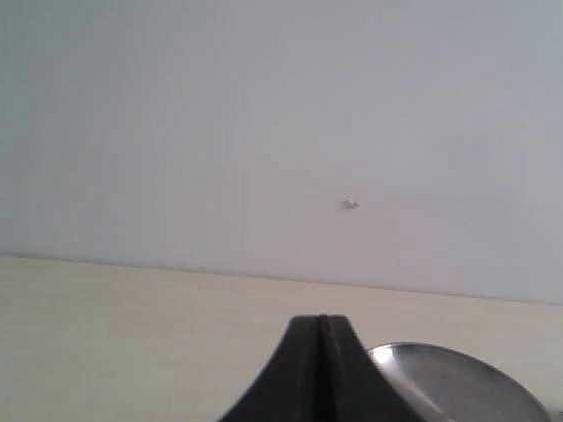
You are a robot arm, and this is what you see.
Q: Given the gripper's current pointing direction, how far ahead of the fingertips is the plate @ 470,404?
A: Around 31 cm
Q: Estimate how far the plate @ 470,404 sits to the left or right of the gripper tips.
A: Right by 15 cm
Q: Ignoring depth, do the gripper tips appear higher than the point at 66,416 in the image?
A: Yes
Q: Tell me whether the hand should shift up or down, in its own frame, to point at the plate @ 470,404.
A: Down
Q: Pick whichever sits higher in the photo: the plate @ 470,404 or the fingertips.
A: The fingertips
